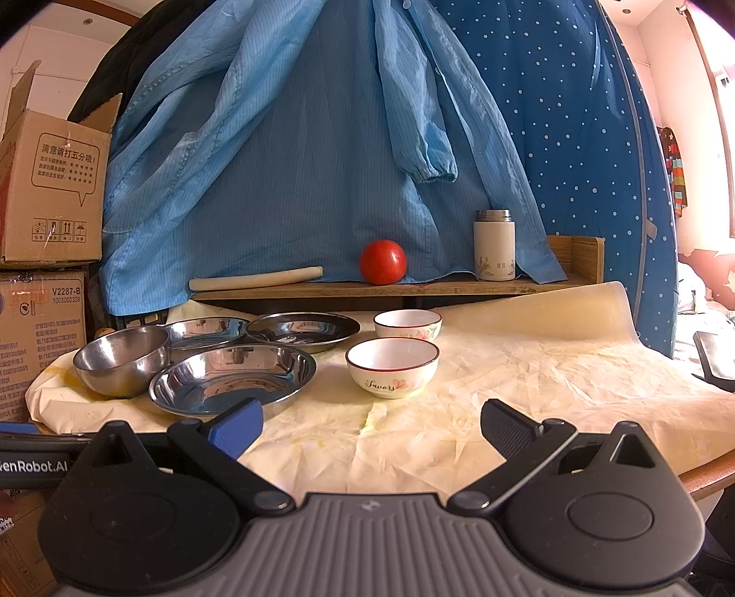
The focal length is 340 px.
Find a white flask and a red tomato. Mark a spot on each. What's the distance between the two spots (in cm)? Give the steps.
White flask: at (494, 246), depth ≈ 48.4 cm
Red tomato: at (382, 262), depth ≈ 49.1 cm
Difference in the image plane ≈ 17.0 cm
Depth difference = 49.1 − 48.4 = 0.7 cm
Total distance = √(difference in the image plane² + depth difference²) = √(17.0² + 0.7²) = 17.0 cm
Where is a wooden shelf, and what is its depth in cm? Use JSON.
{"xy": [368, 287], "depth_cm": 49.8}
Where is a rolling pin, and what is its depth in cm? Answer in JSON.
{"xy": [257, 279], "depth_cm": 53.6}
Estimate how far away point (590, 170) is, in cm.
47.3
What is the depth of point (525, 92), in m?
0.450
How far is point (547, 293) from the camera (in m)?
0.442
